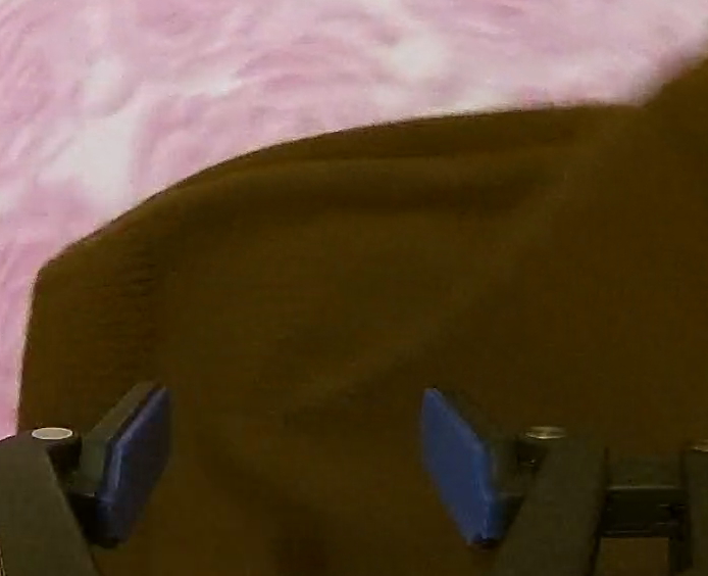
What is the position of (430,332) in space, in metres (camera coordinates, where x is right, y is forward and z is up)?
(0.024, 0.237, -0.014)

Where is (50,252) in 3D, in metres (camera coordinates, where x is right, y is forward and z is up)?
(-0.135, 0.323, 0.014)

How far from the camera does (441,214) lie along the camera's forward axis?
0.259m

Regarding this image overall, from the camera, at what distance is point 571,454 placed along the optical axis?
9.3cm

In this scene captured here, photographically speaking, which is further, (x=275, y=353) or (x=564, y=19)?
(x=564, y=19)

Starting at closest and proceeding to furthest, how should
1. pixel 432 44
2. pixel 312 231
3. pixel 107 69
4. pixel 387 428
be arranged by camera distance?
pixel 387 428 < pixel 312 231 < pixel 432 44 < pixel 107 69

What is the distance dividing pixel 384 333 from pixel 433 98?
10.6cm

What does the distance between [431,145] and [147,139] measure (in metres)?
0.134

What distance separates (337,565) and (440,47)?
204 millimetres

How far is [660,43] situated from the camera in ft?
0.900

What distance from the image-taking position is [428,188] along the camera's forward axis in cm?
26.1

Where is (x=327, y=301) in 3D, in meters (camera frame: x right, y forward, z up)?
(-0.009, 0.253, -0.005)

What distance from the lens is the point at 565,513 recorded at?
0.080 metres

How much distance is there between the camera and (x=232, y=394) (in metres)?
0.250

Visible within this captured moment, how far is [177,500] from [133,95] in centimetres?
19.7

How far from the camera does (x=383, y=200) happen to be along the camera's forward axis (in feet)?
0.868

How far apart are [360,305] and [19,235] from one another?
17.9 cm

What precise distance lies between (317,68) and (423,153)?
7.4 cm

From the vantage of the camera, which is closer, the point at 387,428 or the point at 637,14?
the point at 387,428

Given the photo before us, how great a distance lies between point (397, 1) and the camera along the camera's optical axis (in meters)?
0.318

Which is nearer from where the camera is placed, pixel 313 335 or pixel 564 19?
pixel 313 335

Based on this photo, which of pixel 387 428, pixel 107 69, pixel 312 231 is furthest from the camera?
pixel 107 69

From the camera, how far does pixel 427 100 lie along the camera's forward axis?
29.7 cm
